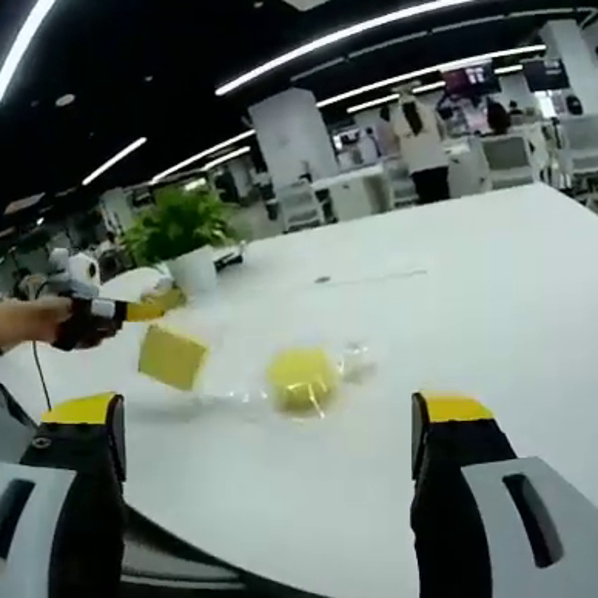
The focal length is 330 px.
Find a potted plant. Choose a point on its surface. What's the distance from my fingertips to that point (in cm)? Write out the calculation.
Where the fingertips would meet: at (293, 387), depth ≈ 12.8 cm
Potted plant: at (176, 233), depth ≈ 90.5 cm
Forward = object depth - fingertip depth = 90.5 - 12.8 = 77.7 cm
Right of the fingertips ≈ -26.7 cm
Down from the fingertips ≈ -11.7 cm
Distance = √(forward² + right² + down²) = √(77.7² + (-26.7)² + (-11.7)²) = 83.0 cm
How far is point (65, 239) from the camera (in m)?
4.964
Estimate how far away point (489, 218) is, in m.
0.709
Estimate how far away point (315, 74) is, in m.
5.055
